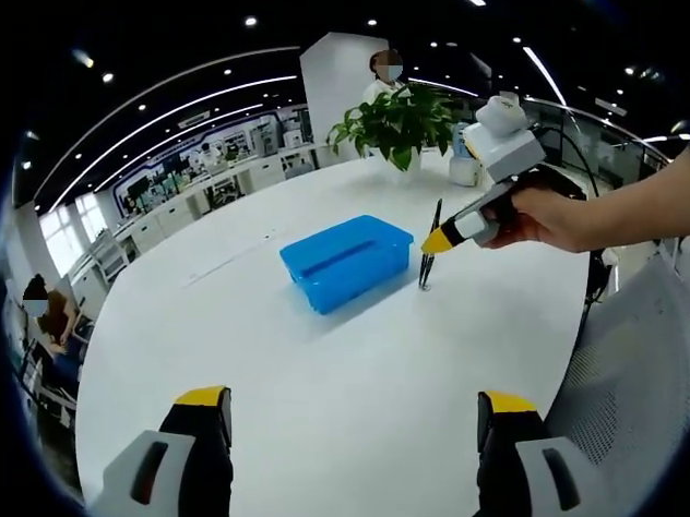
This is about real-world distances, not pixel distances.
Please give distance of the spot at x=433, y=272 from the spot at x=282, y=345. 9.4 inches.
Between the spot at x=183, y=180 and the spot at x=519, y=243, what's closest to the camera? The spot at x=519, y=243.
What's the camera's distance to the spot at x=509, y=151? 5.8 inches.
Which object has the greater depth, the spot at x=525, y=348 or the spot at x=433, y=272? The spot at x=433, y=272.
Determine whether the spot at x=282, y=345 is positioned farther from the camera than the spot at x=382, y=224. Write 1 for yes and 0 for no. 0
